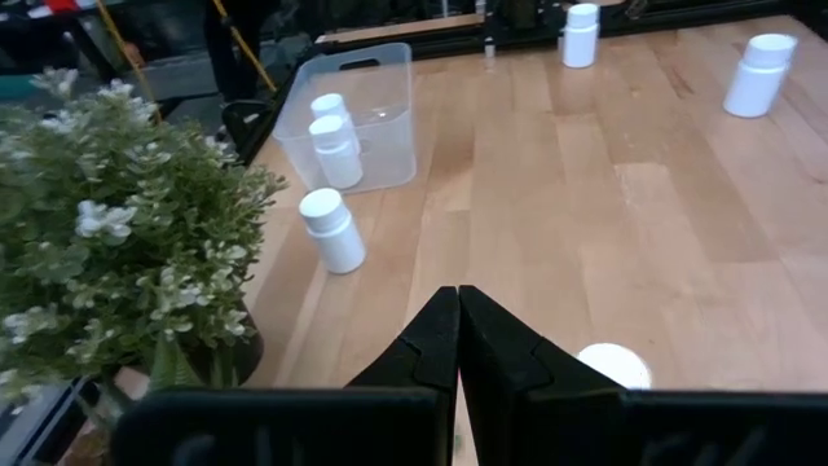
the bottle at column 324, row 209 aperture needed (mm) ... 37
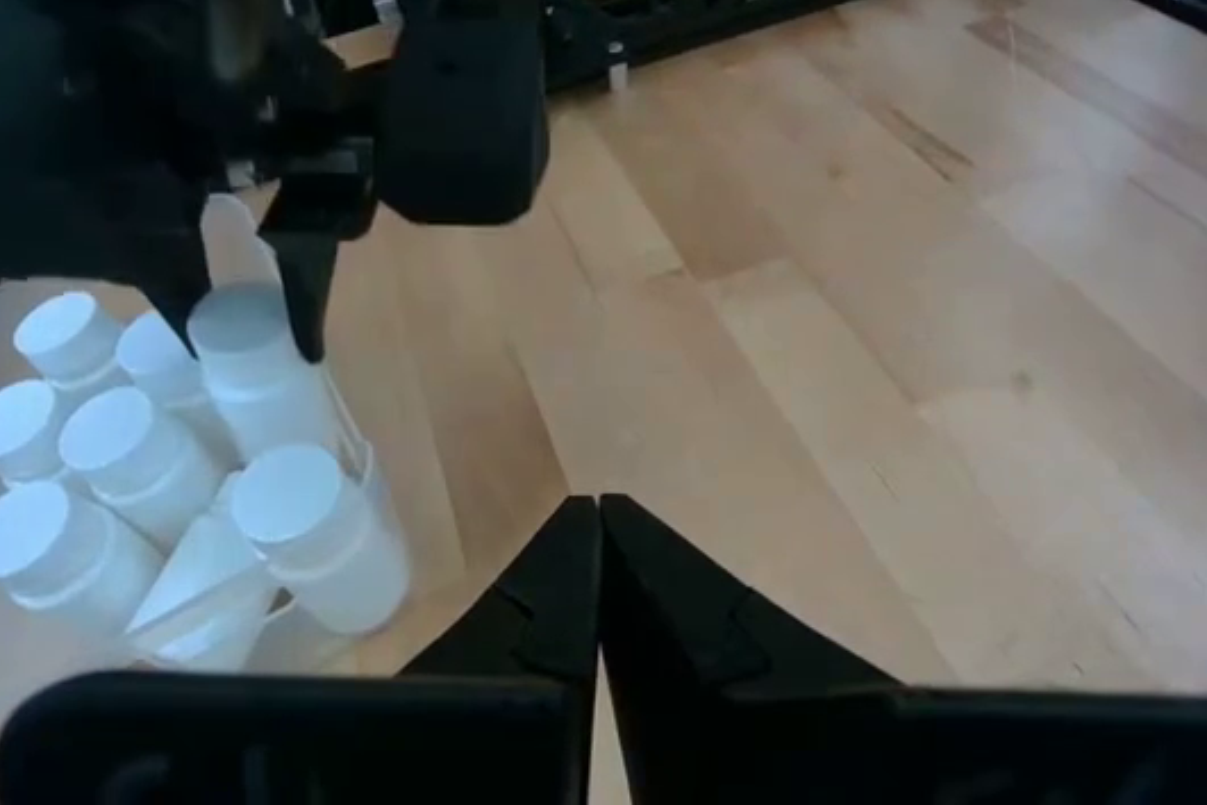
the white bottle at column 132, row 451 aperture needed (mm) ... 37
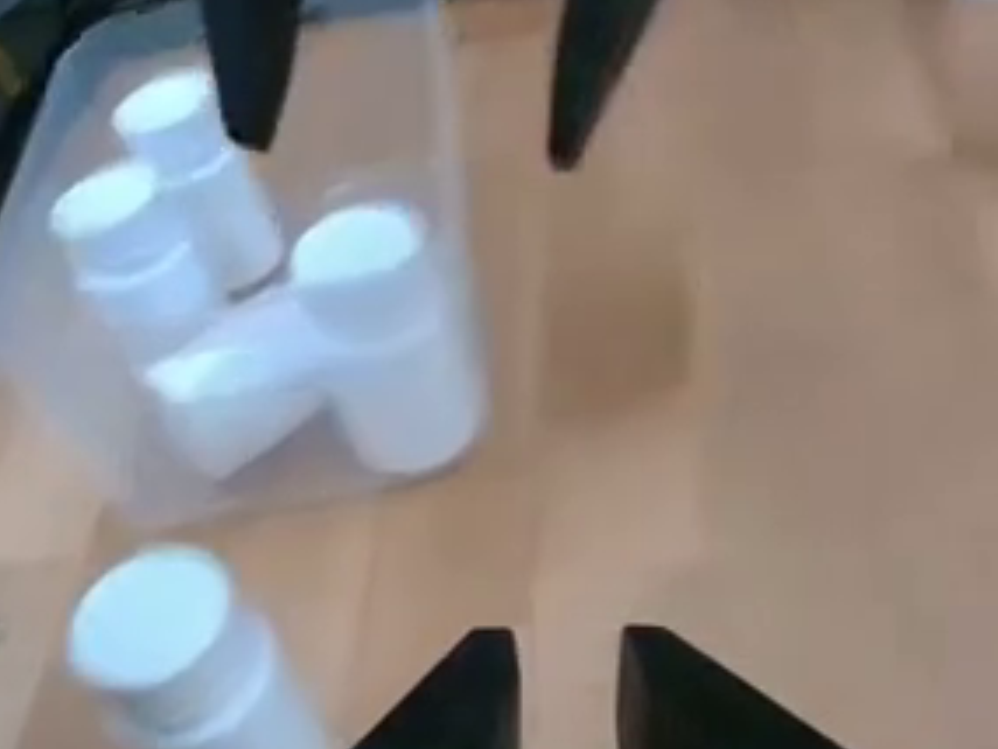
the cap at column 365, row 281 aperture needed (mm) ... 37
